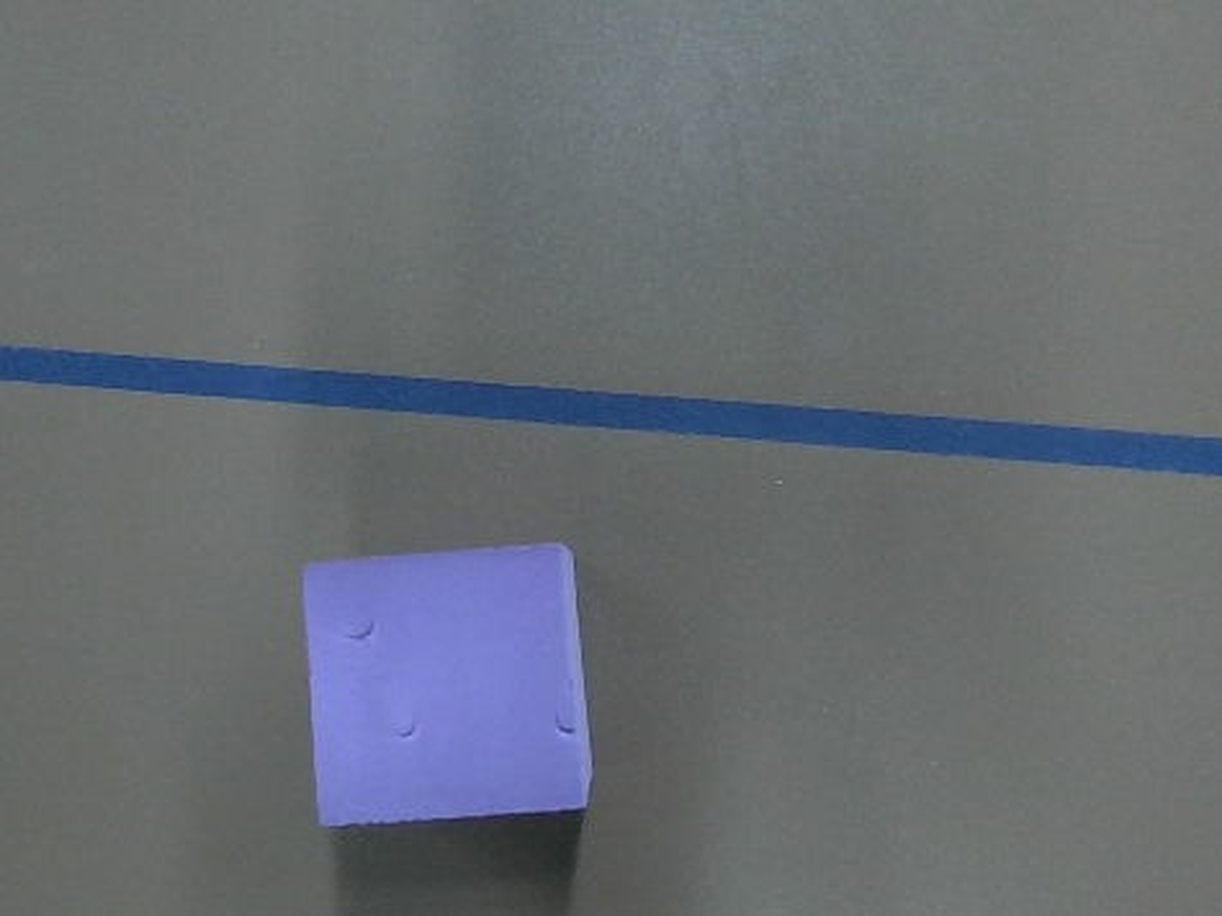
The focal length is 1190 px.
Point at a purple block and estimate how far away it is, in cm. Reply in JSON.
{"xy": [443, 652], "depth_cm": 27.0}
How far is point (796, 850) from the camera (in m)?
0.319
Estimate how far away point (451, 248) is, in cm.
33.7
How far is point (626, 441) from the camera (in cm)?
33.0
